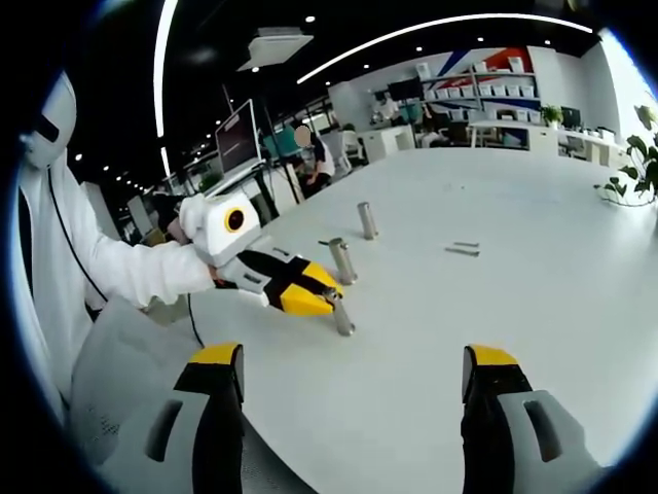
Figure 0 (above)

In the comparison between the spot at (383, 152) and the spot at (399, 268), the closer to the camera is the spot at (399, 268).
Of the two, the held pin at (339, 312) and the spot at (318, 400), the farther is the held pin at (339, 312).
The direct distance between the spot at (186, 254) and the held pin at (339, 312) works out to 0.208 meters.
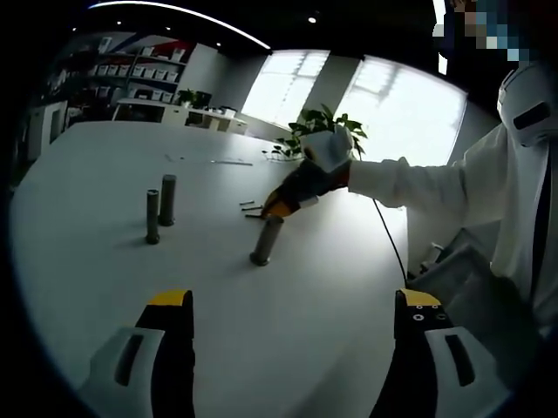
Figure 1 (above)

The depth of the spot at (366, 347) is 0.161 meters.
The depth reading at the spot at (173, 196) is 0.195 meters.
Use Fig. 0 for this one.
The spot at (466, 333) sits 0.176 meters from the camera.
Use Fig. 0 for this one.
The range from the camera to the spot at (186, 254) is 0.231 meters.
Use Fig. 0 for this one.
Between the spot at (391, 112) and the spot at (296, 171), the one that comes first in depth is the spot at (296, 171).
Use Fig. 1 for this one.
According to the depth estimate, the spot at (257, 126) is 3.453 meters from the camera.
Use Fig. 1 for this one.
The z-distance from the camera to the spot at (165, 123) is 1.998 meters.
